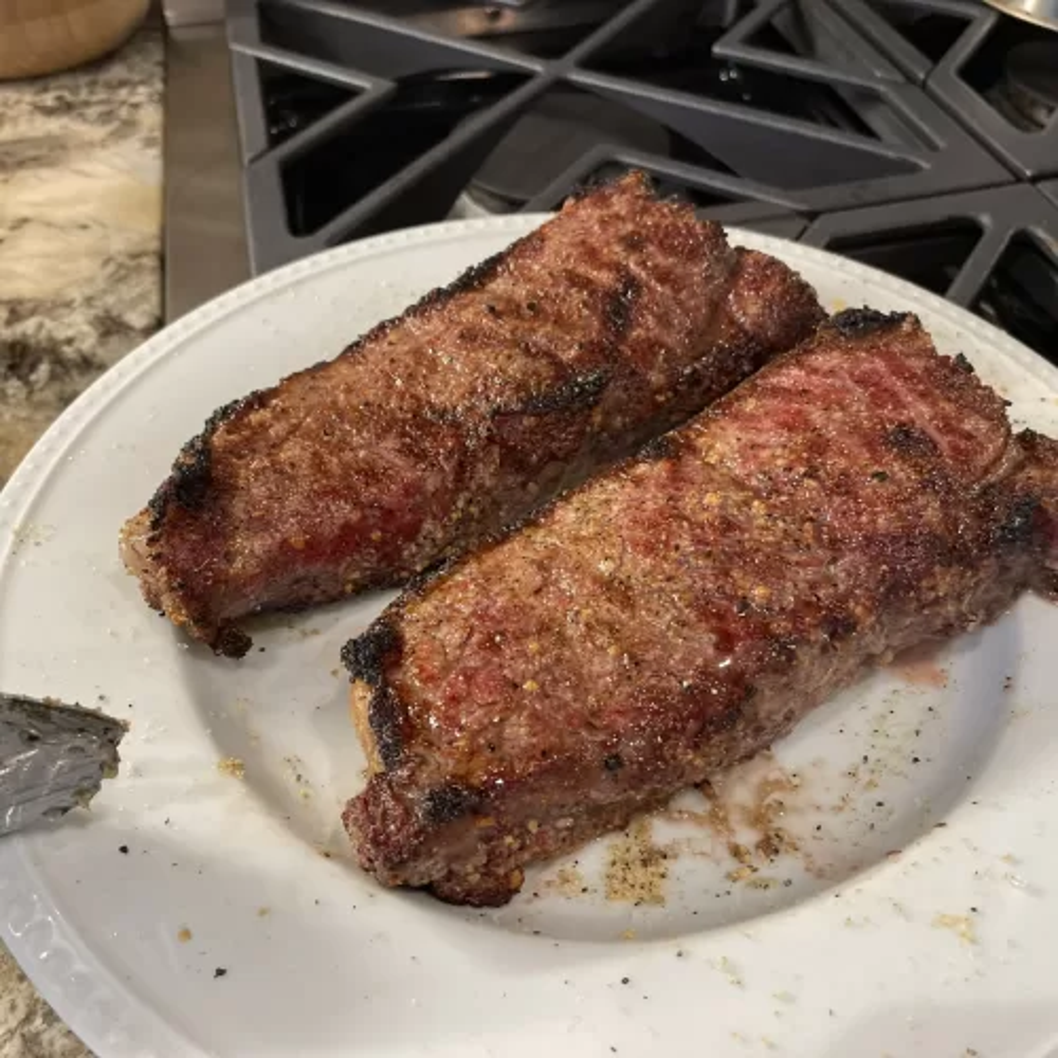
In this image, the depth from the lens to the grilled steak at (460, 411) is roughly 41.5 centimeters.
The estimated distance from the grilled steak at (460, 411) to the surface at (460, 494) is 2.0 centimeters.
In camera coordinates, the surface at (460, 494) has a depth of 41.7 centimeters.
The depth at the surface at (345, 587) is 41.2 centimeters.
